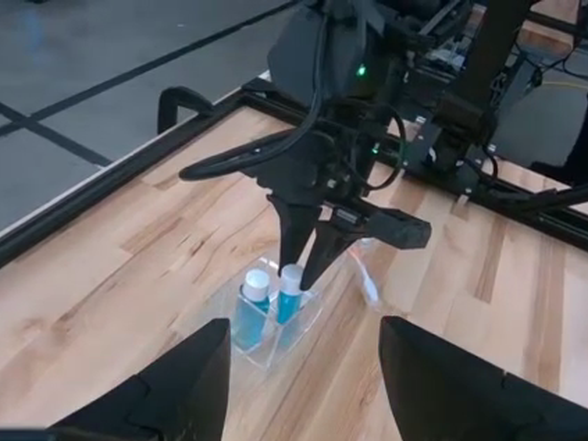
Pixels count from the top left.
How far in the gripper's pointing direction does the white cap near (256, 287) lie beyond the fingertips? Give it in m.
0.265 m

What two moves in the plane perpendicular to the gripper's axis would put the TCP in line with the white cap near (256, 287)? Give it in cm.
Left: 2.3 cm; down: 10.6 cm

